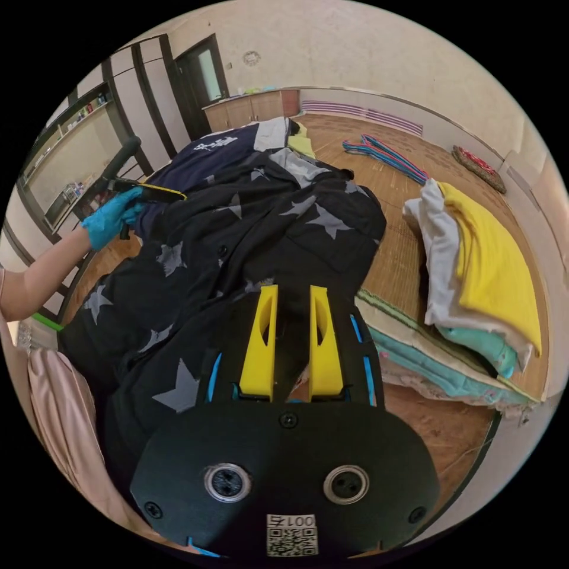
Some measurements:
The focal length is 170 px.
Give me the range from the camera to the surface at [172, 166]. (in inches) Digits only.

16.7

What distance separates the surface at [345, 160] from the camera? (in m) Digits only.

0.437

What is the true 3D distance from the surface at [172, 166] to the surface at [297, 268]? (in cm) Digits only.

63.6

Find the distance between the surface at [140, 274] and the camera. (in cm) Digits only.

22.9

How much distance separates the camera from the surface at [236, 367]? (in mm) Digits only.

65

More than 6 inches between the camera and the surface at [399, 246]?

Yep

